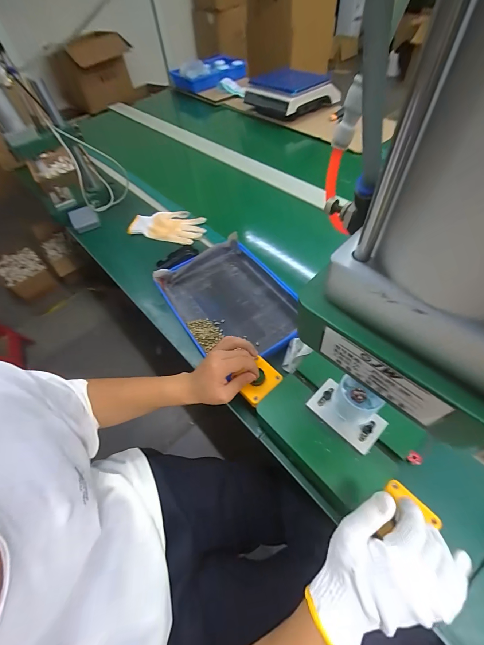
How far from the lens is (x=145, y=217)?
84.3cm

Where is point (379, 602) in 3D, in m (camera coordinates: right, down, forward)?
(0.140, 0.285, 0.280)

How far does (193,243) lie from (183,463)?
556mm

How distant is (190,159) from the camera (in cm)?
135.2

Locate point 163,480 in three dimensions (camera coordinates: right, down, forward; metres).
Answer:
(-0.147, 0.295, 0.514)

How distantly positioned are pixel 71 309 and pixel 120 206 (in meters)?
1.121

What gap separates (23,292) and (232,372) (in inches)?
76.06

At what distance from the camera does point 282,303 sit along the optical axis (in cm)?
61.8

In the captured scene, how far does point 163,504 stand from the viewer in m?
0.481

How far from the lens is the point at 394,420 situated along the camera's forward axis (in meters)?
0.398

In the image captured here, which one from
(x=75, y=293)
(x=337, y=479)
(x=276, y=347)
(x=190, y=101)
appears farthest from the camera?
(x=75, y=293)

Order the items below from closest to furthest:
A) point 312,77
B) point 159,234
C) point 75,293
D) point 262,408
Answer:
point 262,408 < point 159,234 < point 312,77 < point 75,293

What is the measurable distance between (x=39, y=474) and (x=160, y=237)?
0.669m

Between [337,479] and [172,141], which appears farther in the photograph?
[172,141]

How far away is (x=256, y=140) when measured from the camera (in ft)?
4.340

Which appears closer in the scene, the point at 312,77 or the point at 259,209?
the point at 312,77

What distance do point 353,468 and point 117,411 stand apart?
1.268ft

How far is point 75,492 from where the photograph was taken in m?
0.303

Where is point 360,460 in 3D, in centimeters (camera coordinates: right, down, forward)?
(15.9, 18.5, 37.1)

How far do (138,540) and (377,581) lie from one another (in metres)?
0.330

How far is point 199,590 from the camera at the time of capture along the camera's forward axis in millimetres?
401

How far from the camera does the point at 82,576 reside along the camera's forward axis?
279 mm

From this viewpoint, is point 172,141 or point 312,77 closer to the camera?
point 312,77
